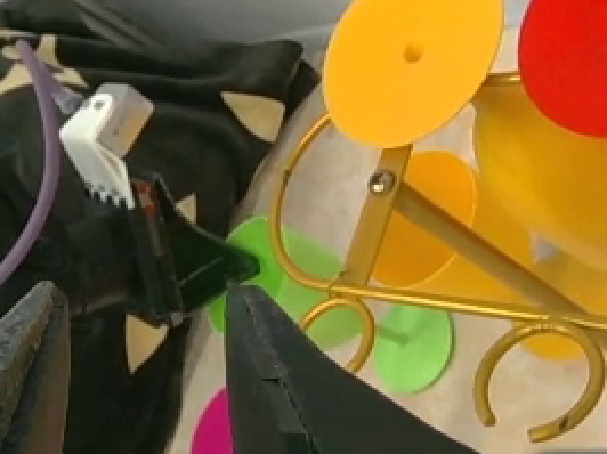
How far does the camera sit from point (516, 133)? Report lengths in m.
0.354 meters
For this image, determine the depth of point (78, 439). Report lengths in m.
0.786 meters
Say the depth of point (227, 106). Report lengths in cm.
85.5 centimeters
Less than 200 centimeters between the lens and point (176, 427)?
yes
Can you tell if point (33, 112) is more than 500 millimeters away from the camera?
yes
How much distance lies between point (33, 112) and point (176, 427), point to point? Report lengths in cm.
32.4 centimeters
